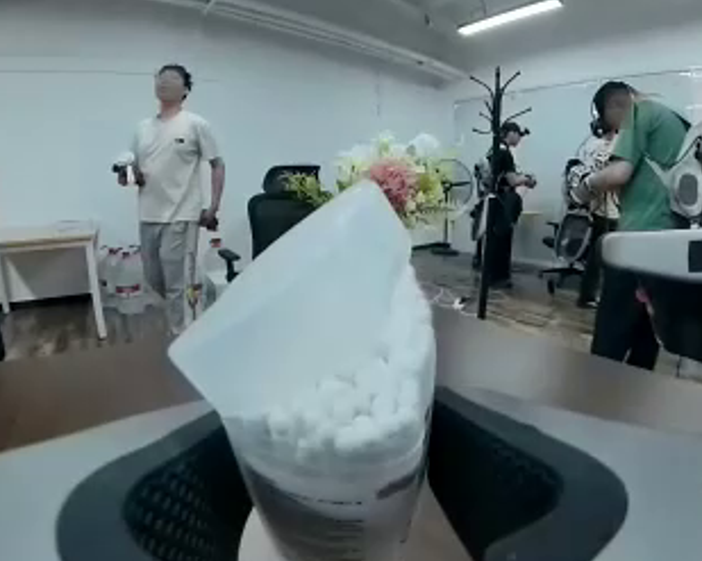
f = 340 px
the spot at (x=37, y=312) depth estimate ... 2.29 m
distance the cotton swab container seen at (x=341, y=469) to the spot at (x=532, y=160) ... 4.76 m
